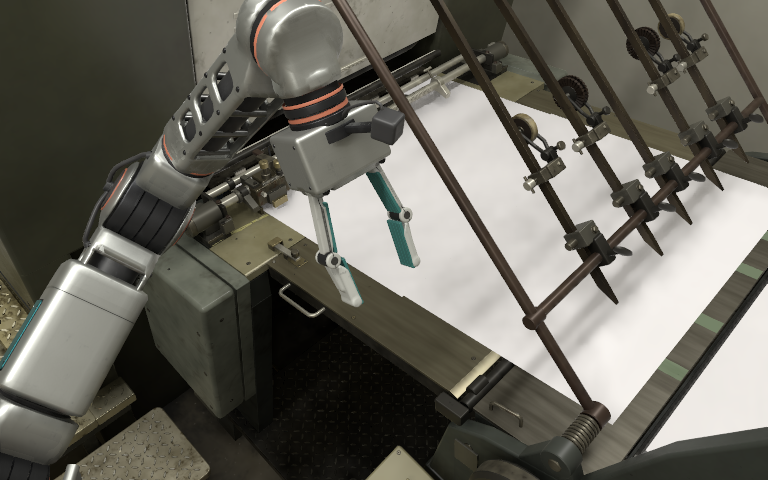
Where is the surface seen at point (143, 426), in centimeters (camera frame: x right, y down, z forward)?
(-65.6, 50.9, 176.6)

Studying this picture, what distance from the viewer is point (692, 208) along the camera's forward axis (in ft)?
4.28

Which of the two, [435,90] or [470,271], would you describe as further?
[435,90]

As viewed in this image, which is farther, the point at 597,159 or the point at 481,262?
the point at 481,262

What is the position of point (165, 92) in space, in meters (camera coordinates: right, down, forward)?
(-0.409, -0.276, 1.213)

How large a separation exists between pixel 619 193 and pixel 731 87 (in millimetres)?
1746

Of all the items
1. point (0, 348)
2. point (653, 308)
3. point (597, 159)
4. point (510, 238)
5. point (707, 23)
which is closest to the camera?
point (597, 159)

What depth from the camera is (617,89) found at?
2.75m

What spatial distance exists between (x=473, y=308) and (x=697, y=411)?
1.240ft

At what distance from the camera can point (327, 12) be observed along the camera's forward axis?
1.904ft

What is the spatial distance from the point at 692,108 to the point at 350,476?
75.98 inches

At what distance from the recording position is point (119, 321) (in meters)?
0.77

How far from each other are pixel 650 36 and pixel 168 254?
1000 millimetres

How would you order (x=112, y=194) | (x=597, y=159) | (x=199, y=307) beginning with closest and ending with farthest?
(x=112, y=194)
(x=597, y=159)
(x=199, y=307)

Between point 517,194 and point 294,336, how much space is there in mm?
1214

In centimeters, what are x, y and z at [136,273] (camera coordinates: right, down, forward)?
(-30.8, 4.2, 80.5)

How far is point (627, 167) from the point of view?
1432 millimetres

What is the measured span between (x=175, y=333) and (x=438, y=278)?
61.0 centimetres

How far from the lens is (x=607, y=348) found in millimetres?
1044

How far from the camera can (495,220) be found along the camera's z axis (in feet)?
4.32

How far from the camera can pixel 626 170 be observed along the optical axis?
1.42 m

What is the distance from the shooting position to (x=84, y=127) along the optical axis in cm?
112.9

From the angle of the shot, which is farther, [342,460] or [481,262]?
[342,460]
